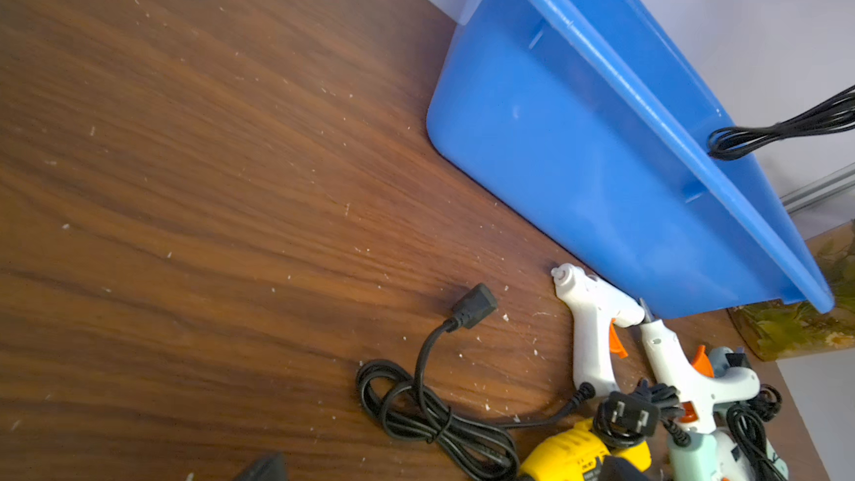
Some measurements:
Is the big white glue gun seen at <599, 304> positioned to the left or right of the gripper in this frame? Right
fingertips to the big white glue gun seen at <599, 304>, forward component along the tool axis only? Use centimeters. 17.0 cm
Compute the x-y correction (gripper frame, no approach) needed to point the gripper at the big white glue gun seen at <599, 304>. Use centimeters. 13.6 cm to the right, then 5.7 cm down
